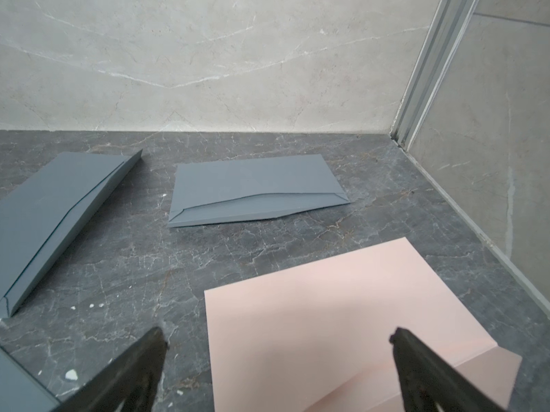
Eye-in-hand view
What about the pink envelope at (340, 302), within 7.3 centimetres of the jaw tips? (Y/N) N.
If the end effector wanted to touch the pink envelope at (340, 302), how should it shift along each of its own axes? 4.9 centimetres right, 7.3 centimetres down and 8.3 centimetres forward.
